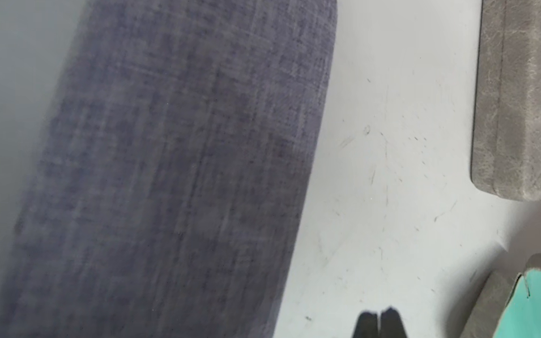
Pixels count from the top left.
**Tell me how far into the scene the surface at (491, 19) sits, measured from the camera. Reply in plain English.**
Somewhere near 17.7 cm.

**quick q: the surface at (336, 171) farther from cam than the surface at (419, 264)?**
No

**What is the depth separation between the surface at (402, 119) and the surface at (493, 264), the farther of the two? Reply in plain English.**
4.8 cm behind.

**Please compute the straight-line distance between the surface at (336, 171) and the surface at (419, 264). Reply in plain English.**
That's roughly 7.0 cm.

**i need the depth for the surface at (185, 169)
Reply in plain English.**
Close to 9.6 cm.

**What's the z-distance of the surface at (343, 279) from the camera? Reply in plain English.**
The surface at (343, 279) sits about 16.3 cm away.

